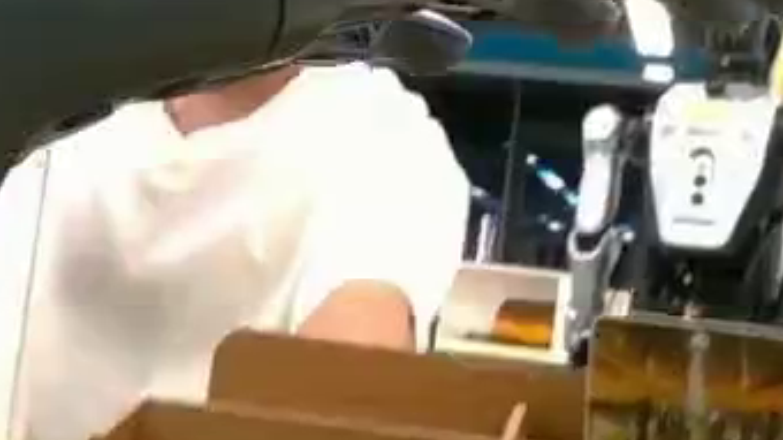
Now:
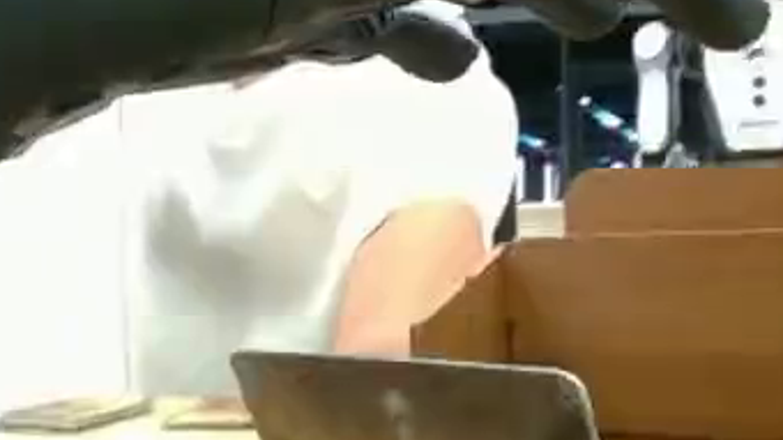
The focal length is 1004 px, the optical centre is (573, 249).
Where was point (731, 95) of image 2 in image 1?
[670, 191]
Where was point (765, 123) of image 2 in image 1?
[700, 221]
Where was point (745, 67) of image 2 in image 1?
[688, 165]
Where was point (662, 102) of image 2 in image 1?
[603, 185]
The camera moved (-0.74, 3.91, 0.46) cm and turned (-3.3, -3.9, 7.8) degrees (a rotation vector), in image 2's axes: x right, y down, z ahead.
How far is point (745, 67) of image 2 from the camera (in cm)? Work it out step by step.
In image 1: (688, 165)
Lens distortion: small
Without the rotation = (688, 165) rotated by (3.3, 3.9, -7.8) degrees = (742, 86)
Shift in y = 86 - 67 = 19 px
Pixels from centre = 86 - 249 = -163 px
Depth = (focal length × move down - pixels from centre × move ahead) / shift = (1004 × 3.91 - (-163) × 0.46) / 19 = (3925.64 - (-74.98)) / 19 = 4000.62 / 19 = 210.6 cm
